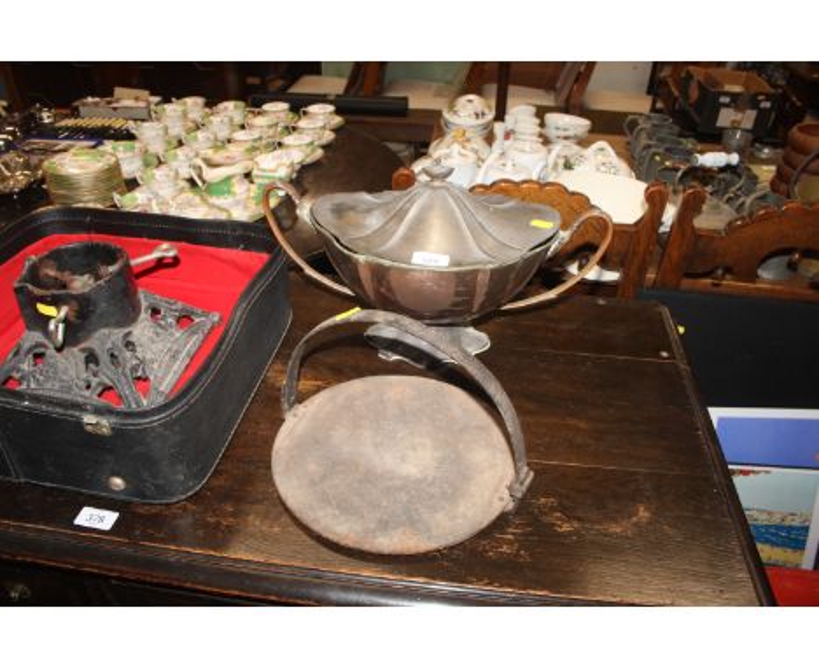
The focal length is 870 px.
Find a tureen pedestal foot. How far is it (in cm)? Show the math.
Position in the image: (422, 350)
Endpoints: (371, 343), (489, 343)
Apparent span = 489 - 371 = 118 px
Physical span ~ 16.0 cm
Distance = focal length * physical span / apparent span = 870 * 16.0 / 118 = 118.0 cm
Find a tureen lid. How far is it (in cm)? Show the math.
Position in the image: (436, 224)
Endpoints: (314, 217), (557, 229)
Apparent span = sqrt((557 - 314)**2 + (229 - 217)**2) = 243 px
Physical span ~ 28.4 cm
Distance = focal length * physical span / apparent span = 870 * 28.4 / 243 = 101.7 cm
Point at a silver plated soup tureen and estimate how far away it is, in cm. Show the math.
Position in the image: (438, 249)
Endpoints: (273, 231), (595, 263)
Apparent span = sqrt((595 - 273)**2 + (263 - 231)**2) = 324 px
Physical span ~ 37.1 cm
Distance = focal length * physical span / apparent span = 870 * 37.1 / 324 = 99.6 cm
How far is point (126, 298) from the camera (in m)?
1.02
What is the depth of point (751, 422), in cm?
141.3
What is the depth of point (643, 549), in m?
0.95
